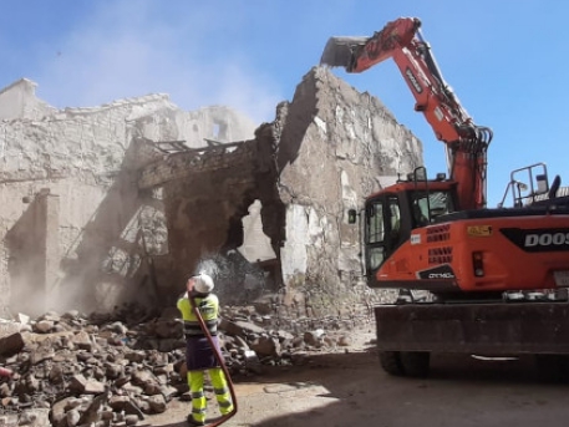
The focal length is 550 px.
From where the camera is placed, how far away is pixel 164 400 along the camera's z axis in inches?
241

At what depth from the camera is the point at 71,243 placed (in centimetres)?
1175

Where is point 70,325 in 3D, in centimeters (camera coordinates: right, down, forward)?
(-413, 214, 987)

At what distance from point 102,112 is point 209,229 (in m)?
3.88

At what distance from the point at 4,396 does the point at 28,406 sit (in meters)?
0.53

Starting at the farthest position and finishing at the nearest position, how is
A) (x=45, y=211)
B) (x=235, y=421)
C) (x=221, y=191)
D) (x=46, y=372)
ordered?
(x=221, y=191) → (x=45, y=211) → (x=46, y=372) → (x=235, y=421)

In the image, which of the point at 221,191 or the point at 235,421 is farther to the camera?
the point at 221,191

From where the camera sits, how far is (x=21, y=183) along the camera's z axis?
11.3 meters

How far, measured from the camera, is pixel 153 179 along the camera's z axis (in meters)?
12.9

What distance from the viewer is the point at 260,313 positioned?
11443 millimetres

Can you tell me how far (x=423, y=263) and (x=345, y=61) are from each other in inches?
205

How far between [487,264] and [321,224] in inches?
252

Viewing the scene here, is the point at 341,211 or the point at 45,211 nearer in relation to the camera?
the point at 45,211

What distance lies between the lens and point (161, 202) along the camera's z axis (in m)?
13.4

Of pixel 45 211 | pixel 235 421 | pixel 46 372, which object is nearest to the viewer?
pixel 235 421

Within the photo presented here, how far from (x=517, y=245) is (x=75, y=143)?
31.6ft

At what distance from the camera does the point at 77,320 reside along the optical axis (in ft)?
33.8

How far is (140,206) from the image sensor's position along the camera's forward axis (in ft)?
43.0

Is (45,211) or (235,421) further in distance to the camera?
(45,211)

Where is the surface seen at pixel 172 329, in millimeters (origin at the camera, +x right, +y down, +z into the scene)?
(-2003, 2019, 9278)

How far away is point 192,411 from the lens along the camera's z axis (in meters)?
5.55

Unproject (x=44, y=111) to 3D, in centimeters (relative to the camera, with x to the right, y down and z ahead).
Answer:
(-1020, -432, 2192)

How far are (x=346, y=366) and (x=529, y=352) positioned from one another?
279cm
